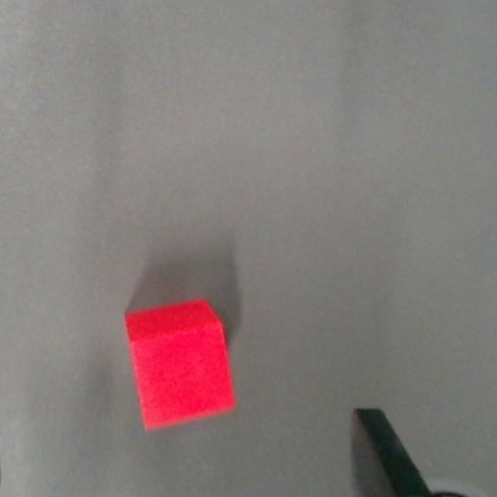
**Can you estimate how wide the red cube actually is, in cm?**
approximately 3 cm

